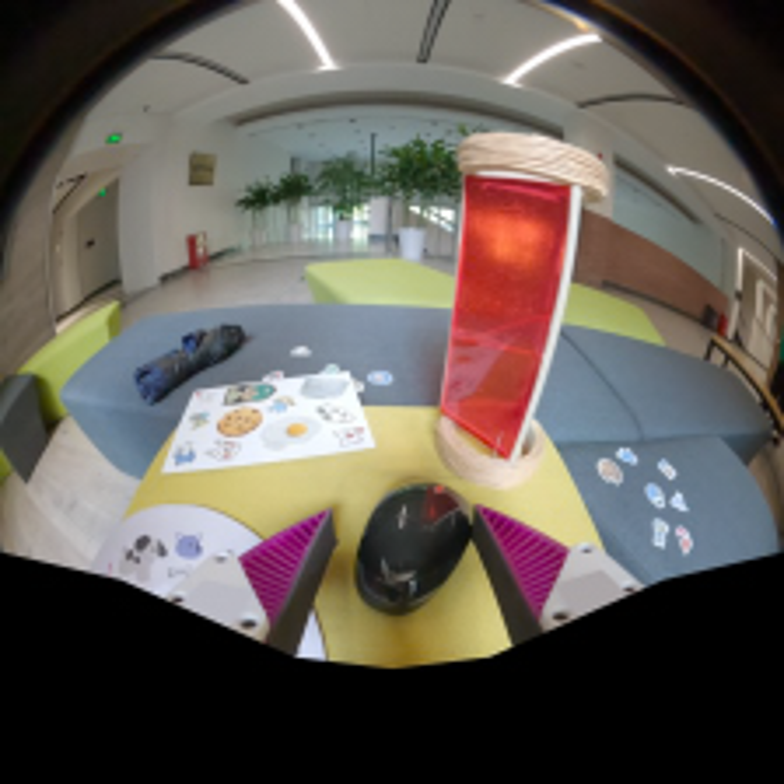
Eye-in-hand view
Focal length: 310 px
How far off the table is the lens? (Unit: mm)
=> 197
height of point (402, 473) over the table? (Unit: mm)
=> 0
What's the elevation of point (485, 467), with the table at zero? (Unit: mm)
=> 21
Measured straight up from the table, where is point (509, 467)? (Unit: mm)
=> 25
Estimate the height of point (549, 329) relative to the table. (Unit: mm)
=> 142
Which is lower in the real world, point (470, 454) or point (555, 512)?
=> point (555, 512)
